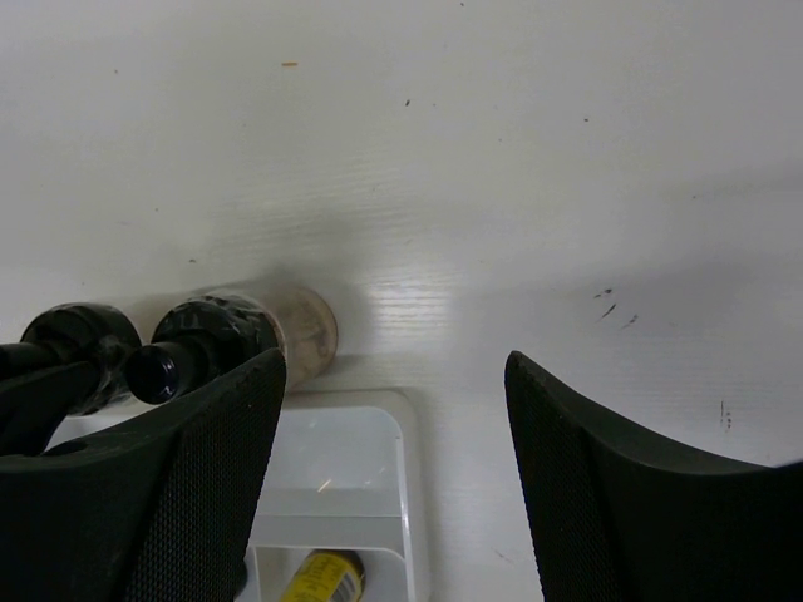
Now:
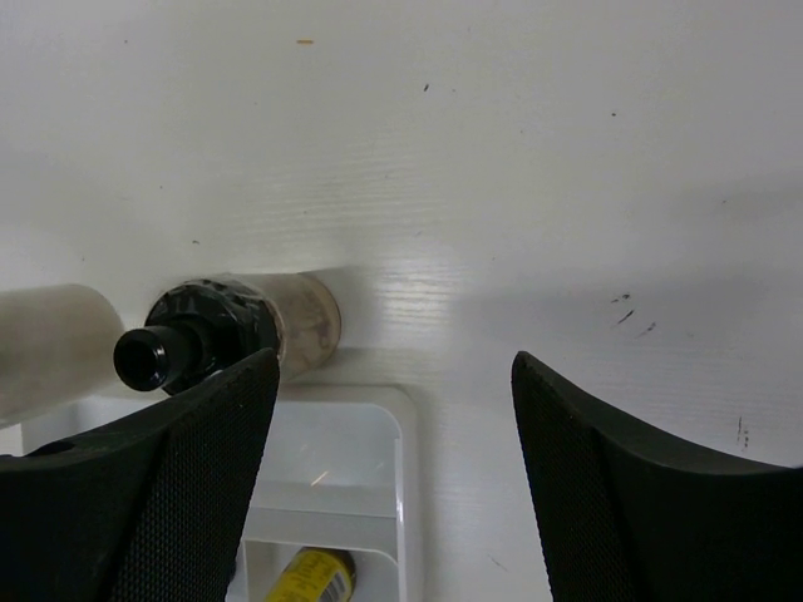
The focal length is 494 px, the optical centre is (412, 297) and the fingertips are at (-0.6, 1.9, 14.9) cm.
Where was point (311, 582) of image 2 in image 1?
[322, 583]
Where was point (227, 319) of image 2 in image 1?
[230, 332]
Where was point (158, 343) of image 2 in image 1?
[168, 357]
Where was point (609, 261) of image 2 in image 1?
[591, 258]
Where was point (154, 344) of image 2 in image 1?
[164, 359]
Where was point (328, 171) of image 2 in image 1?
[317, 186]
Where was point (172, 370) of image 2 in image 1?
[181, 383]
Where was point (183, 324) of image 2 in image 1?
[189, 338]
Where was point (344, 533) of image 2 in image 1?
[351, 534]
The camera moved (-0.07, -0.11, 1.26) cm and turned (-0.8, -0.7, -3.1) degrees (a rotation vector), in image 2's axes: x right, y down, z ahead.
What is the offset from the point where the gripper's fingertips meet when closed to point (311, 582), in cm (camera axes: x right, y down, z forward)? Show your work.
In image 1: (322, 583)
Lens distortion: small
Corrected for the turn = (322, 583) rotated by (0.8, 0.7, 3.1) degrees = (314, 568)
Parallax in y = 568 - 582 = -14 px
Pixels from centre = 568 - 297 = 271 px
Depth = (focal length * move down - pixels from centre * move ahead) / parallax = (494 * (-0.11) - 271 * 1.26) / (-14) = (-54.34 - 341.46) / (-14) = -395.8 / (-14) = 28.3 cm
Right of the camera ~ -5.8 cm
Down from the camera ~ 16.6 cm
From the fingertips = (right, down, depth) - fingertips = (-5.8, 16.6, 28.3) - (-0.6, 1.9, 14.9) = (-5.2, 14.7, 13.4) cm
Between the fingers? no
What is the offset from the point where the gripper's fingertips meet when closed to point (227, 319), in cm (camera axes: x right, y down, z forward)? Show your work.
In image 1: (230, 332)
Lens distortion: small
Corrected for the turn = (230, 332) rotated by (0.8, 0.7, 3.1) degrees = (236, 315)
Parallax in x = 236 - 227 = 9 px, too small to triangulate
Estimated depth ~ 21.3 cm
Right of the camera = (x - centre x) * depth / focal length = (227 - 412) * 21.3 / 494 = -8.0 cm
Down from the camera = (y - centre y) * depth / focal length = (319 - 297) * 21.3 / 494 = 0.9 cm
From the fingertips = (right, down, depth) - fingertips = (-8.0, 0.9, 21.3) - (-0.6, 1.9, 14.9) = (-7.4, -1.0, 6.4) cm
Between the fingers? no
